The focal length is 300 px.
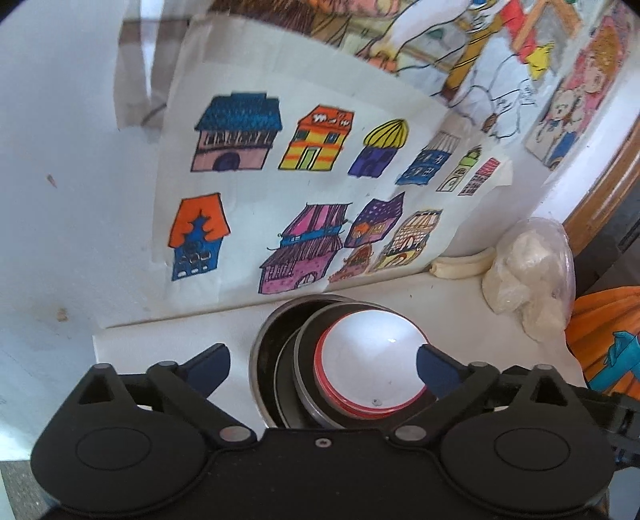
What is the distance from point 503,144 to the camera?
0.270 metres

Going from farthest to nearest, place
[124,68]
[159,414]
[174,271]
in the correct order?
[174,271]
[124,68]
[159,414]

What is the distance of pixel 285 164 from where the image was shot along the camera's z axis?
0.580ft

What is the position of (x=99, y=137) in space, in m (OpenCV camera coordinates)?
(-0.107, -0.067, 0.103)

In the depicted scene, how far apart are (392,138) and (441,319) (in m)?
0.268

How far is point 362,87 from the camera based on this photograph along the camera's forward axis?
152 mm

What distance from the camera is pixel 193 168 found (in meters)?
0.147

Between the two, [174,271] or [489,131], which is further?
[489,131]

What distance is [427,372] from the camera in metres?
0.126

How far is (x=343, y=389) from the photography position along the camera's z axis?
0.204m

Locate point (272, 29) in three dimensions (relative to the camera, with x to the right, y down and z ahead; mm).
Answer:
(-23, -115, 103)

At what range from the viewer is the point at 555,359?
444mm

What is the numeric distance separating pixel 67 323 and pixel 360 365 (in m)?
0.245

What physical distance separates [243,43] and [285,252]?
172 mm

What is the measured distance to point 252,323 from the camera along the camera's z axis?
0.268m

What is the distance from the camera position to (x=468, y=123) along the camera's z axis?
8.59 inches

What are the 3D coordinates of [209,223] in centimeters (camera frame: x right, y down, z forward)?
(-7.5, -3.5, 18.6)

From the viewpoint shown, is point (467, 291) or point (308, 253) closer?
point (308, 253)

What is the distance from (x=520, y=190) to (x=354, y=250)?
336 millimetres

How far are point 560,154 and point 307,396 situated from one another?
56.1cm

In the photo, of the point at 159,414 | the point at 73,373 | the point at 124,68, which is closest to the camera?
the point at 159,414

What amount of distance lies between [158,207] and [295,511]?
0.169 metres
